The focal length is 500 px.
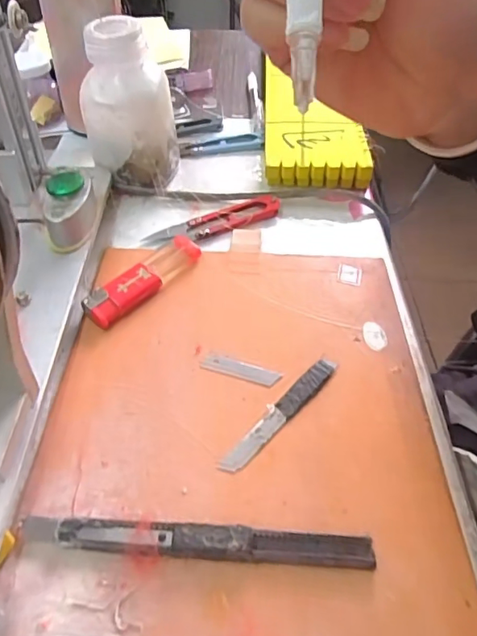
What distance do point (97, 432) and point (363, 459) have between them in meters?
0.127

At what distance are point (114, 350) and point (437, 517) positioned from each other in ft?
0.569

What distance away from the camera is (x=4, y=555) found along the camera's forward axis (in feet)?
0.724

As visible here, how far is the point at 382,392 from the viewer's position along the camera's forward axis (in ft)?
0.900

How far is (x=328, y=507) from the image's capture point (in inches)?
9.43

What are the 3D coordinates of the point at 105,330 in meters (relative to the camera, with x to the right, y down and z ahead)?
(-0.078, 0.005, 0.294)

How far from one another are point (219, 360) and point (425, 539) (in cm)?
12.1

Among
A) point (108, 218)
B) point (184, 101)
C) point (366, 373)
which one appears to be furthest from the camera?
point (184, 101)

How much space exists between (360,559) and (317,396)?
2.87 inches

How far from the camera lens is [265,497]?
9.51 inches

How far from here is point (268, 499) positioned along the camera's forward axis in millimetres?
241

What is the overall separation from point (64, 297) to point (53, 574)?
5.21 inches

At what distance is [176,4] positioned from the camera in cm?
175.7

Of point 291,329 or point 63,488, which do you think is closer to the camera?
point 63,488

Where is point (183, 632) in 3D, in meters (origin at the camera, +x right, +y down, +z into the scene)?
(-0.021, 0.111, 0.208)

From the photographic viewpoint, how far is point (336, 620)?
21.4 cm

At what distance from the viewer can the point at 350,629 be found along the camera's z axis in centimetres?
21.2

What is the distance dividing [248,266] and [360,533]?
16.2cm

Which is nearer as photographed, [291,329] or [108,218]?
[291,329]

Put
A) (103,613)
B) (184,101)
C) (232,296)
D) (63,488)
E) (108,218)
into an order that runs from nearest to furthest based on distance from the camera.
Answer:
(103,613) < (63,488) < (232,296) < (108,218) < (184,101)

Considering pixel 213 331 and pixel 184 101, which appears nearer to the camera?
pixel 213 331

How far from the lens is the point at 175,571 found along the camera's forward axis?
0.222m

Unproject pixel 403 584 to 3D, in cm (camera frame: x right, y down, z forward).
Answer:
(6.3, 9.9, 22.1)
